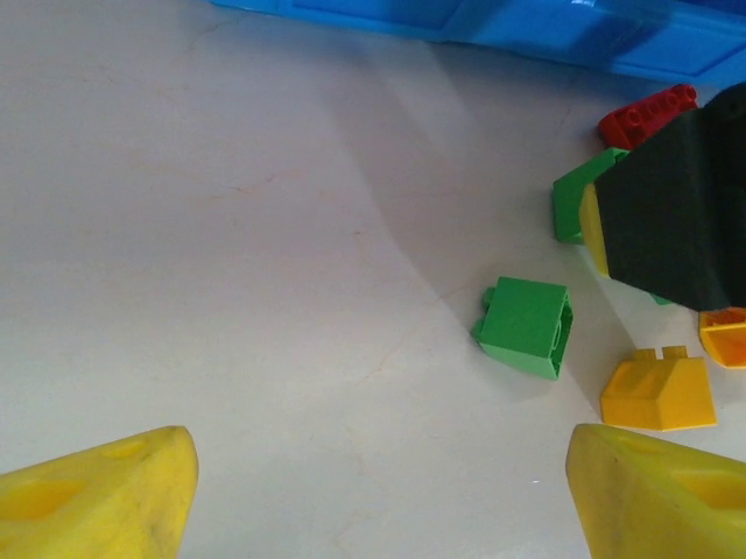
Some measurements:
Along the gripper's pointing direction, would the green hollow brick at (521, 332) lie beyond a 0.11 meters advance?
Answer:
Nope
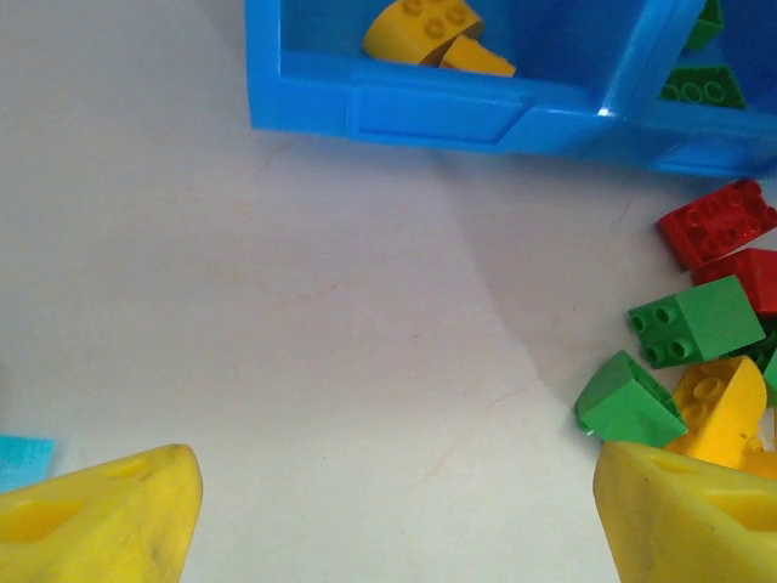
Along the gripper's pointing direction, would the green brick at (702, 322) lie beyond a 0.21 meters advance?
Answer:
Nope
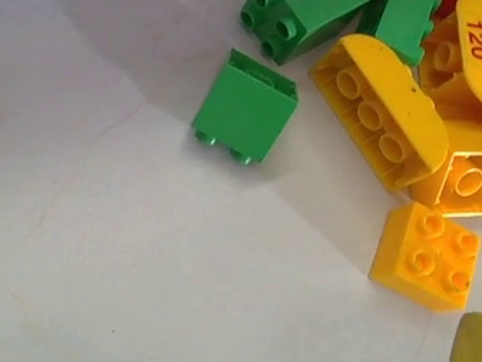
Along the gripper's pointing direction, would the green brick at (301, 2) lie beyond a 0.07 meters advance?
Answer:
Yep
